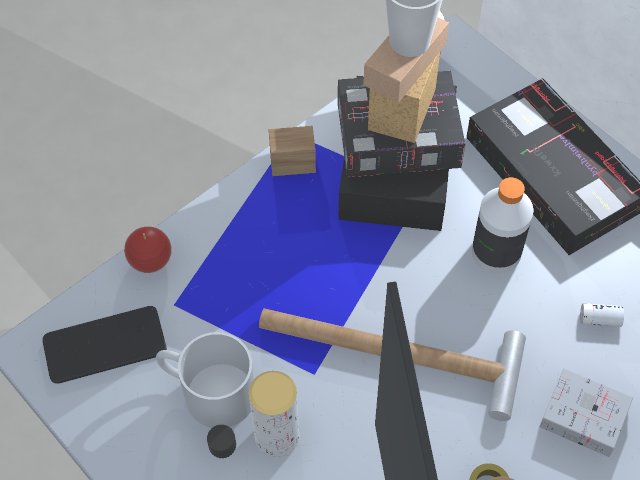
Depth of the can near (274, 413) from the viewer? 1.26 m
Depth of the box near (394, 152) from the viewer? 1.46 m
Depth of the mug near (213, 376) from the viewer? 1.42 m
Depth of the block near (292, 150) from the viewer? 1.54 m
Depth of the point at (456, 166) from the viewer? 1.50 m
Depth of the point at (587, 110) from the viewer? 1.75 m
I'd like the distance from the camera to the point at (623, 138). 1.73 m
